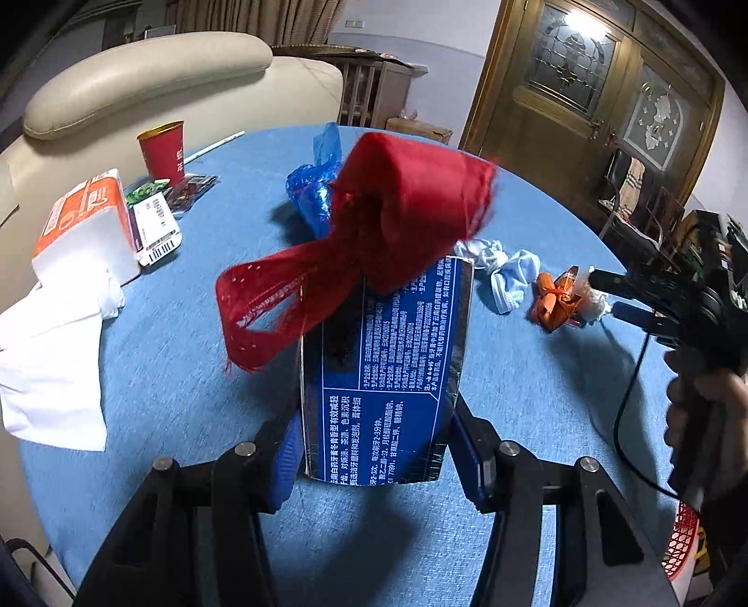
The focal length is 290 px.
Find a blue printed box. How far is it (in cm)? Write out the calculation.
Position in the image: (388, 374)
Edge pixels: (299, 367), (460, 373)
Apparent size = sqrt((460 - 299)^2 + (373 - 367)^2) = 161 px
Actual size ≈ 5.5 cm
Depth = focal length * actual size / apparent size = 290 * 5.5 / 161 = 9.9 cm
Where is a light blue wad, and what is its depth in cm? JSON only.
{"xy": [505, 276], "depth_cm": 22.4}
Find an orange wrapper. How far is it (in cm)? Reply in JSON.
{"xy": [557, 299], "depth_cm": 21.5}
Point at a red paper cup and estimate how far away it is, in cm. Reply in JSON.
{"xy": [164, 150], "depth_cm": 24.7}
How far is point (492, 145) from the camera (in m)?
2.01
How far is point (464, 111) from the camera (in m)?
1.86
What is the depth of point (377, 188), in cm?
6.4
